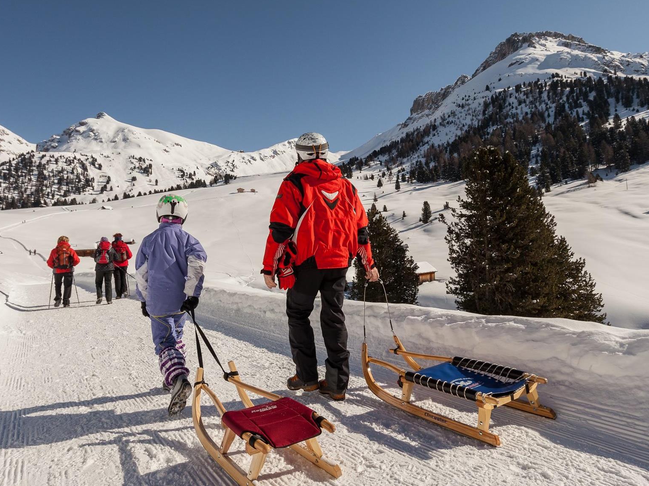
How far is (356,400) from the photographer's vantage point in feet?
12.9

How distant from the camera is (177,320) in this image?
409 centimetres

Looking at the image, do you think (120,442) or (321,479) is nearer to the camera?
(321,479)

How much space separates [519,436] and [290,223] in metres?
2.48

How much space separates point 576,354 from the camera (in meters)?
3.39

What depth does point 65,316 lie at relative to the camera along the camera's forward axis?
402 inches

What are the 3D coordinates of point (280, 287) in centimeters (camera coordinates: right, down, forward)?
(-43, 42, 392)

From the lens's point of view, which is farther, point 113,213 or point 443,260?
point 113,213

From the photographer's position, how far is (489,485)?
2.52 metres

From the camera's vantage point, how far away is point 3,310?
1077 centimetres

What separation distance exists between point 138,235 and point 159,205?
2525 inches

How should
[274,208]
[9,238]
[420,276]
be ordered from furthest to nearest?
[9,238], [420,276], [274,208]

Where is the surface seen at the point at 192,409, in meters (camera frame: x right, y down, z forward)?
(-1.03, 1.30, 3.20)

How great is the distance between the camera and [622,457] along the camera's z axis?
281cm

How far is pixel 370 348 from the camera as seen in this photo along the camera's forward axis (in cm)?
540

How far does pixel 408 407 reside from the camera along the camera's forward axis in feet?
11.5

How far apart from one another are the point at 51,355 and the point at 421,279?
41.2 meters

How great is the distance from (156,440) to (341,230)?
7.56 feet

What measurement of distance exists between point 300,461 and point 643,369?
2592 millimetres

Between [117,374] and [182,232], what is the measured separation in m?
2.16

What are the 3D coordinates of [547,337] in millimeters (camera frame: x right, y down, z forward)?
(1952, 825, 3597)

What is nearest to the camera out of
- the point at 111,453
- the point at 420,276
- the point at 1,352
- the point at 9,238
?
the point at 111,453
